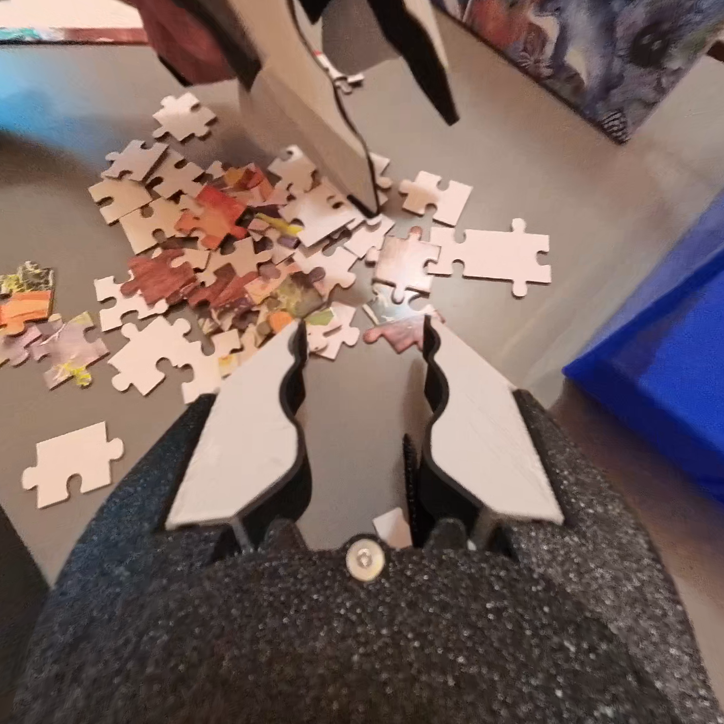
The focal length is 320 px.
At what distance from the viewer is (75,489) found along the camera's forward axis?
16.2 cm

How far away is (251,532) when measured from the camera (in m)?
0.067

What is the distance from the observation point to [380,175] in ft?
0.664

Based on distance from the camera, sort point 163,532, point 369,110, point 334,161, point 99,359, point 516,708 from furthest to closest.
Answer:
1. point 369,110
2. point 99,359
3. point 334,161
4. point 163,532
5. point 516,708

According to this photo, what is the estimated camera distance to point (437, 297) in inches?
7.03

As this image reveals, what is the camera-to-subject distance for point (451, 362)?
4.04 inches

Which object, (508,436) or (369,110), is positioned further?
(369,110)

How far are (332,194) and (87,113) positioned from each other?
0.193 metres

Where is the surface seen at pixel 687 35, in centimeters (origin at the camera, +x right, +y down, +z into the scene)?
(16.7, -16.7, 15.5)

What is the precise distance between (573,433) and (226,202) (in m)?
0.234

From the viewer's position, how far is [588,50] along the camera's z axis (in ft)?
0.614

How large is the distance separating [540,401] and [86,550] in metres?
0.172

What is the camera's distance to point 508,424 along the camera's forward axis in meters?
0.080

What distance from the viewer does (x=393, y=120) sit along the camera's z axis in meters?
0.215

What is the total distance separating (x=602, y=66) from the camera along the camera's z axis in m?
0.186

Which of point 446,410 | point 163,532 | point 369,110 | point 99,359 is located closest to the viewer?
point 163,532

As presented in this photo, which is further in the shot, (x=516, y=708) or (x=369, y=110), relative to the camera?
(x=369, y=110)

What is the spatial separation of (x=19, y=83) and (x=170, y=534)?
373 millimetres

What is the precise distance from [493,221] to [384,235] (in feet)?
0.216

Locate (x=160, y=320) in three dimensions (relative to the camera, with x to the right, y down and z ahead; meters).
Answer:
(-0.111, -0.024, 0.183)

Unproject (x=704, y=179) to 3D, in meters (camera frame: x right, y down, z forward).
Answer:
(0.211, -0.112, 0.189)

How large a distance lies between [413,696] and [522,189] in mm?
233

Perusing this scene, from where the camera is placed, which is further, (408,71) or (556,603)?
(408,71)
